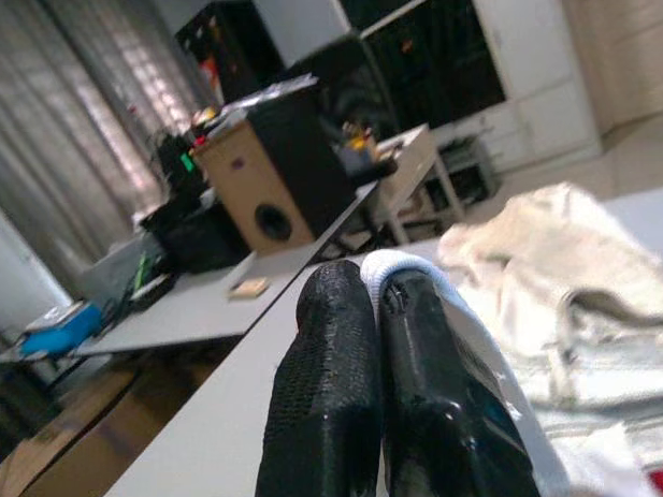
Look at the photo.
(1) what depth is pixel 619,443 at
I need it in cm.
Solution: 27.5 cm.
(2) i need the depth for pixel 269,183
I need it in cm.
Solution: 104.8 cm.
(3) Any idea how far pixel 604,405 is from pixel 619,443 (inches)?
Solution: 1.4 in.
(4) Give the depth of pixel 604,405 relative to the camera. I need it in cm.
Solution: 30.5 cm.
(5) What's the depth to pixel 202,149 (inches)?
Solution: 42.6 in.
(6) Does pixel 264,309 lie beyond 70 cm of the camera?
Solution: Yes.
